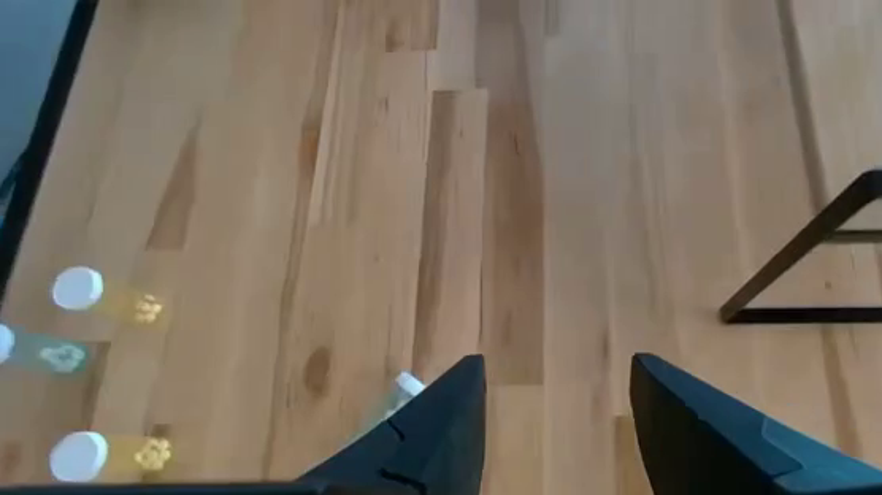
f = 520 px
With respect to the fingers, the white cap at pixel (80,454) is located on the left.
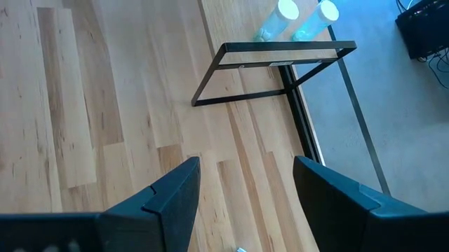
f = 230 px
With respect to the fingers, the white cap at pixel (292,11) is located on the right.
